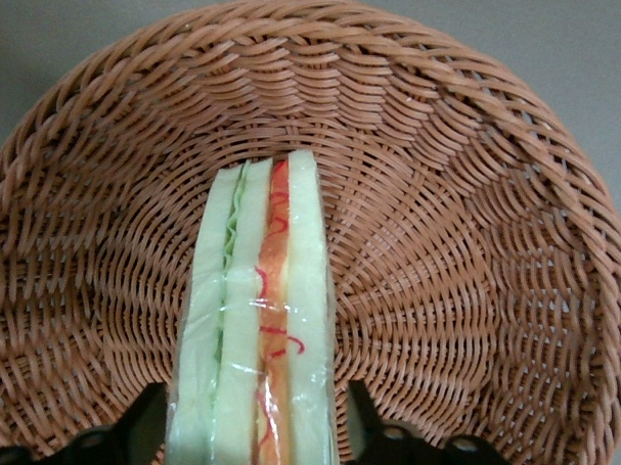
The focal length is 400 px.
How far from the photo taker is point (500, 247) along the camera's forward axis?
188mm

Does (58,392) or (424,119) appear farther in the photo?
(58,392)

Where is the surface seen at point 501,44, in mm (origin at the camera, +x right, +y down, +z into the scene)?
(92, -91, 192)

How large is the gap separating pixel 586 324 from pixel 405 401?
9.6 centimetres

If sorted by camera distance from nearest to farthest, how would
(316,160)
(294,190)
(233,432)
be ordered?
(233,432), (294,190), (316,160)

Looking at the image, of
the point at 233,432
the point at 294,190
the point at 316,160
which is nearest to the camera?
the point at 233,432

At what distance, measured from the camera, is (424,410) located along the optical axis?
0.21 meters

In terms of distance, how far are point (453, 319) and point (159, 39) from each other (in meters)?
0.18

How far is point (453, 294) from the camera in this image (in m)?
0.20

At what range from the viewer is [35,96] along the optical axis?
0.21 m

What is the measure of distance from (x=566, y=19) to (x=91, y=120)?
0.22 metres

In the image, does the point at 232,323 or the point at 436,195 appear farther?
the point at 436,195

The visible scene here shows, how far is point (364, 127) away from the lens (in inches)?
7.34

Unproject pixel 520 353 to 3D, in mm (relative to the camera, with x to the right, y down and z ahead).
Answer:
(104, 60, 193)

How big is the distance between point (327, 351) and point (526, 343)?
11.7cm

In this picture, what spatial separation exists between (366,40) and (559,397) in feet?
0.57

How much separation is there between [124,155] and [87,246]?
5.4 cm

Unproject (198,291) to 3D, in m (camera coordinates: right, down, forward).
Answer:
(-0.039, 0.021, 0.140)

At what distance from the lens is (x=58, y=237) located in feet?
0.62

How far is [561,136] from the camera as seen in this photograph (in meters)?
0.14

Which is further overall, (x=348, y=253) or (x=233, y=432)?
(x=348, y=253)

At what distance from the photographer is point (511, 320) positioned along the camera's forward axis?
195 mm

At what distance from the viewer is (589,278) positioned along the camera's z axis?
15.7 cm
